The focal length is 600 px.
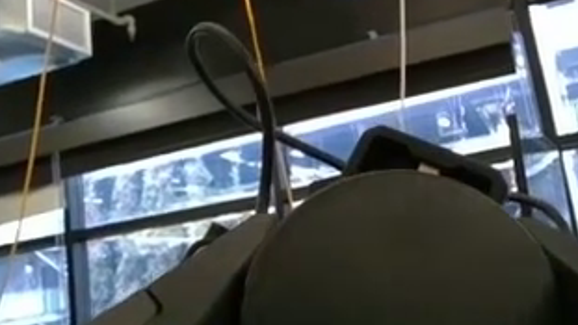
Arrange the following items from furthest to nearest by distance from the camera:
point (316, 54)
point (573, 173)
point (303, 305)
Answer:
point (316, 54) > point (573, 173) > point (303, 305)

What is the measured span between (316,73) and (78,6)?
4.772 feet

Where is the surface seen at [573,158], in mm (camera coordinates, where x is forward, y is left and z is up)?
(3057, -1498, 18)

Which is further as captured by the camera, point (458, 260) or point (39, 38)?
point (39, 38)

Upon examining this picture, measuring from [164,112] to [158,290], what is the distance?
12.096ft

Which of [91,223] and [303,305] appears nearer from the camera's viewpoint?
[303,305]

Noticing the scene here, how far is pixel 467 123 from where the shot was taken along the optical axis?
329.7 centimetres

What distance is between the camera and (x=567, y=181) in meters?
3.061

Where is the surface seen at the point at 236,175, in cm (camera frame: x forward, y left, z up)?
(375.2, 31.2, -7.7)

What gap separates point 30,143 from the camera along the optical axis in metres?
4.048

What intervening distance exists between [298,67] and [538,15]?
4.460 ft

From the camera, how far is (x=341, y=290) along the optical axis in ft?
0.262

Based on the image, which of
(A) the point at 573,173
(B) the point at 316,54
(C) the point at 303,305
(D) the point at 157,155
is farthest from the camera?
(D) the point at 157,155

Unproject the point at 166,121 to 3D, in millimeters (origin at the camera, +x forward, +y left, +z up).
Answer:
(3676, 728, 248)

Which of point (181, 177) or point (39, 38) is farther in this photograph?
point (181, 177)

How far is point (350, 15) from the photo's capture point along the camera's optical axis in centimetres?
338.1

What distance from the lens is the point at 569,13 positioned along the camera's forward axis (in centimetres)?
309.7

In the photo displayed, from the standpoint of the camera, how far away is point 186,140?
376.9 cm

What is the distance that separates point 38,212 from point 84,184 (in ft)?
1.289

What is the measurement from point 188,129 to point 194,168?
254mm

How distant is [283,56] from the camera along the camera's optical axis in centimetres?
349.6

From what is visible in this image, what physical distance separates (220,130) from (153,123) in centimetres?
40.5

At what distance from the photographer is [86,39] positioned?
359.2 cm
